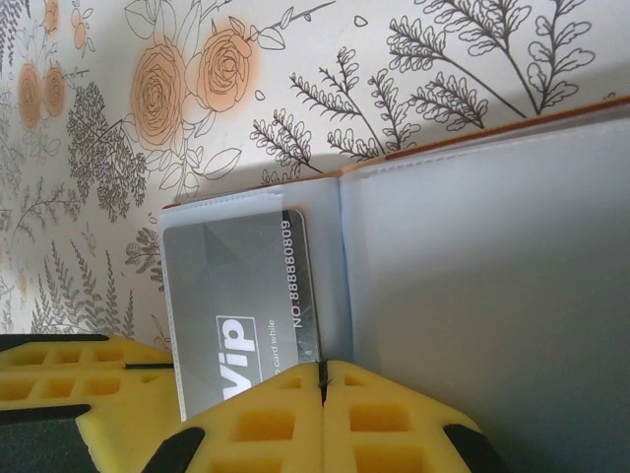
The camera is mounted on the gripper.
Q1. Which one is closer to the lens, point column 149, row 236 or point column 431, row 270, in this image? Answer in a sentence.
A1. Point column 431, row 270 is closer to the camera.

Q2. Point column 38, row 244 vs point column 221, row 203: how much deeper into the scene is the first? Tell me briefly.
A2. About 5.5 inches.

Q3. Which of point column 188, row 124 and point column 237, row 409 is the camera farther from? Answer in a sentence.
A3. Point column 188, row 124 lies farther out.

Q4. Tell me how far into the scene point column 457, row 397 sits, measured from the camera. Tell me briefly.
A4. Roughly 3.1 inches from the viewpoint.

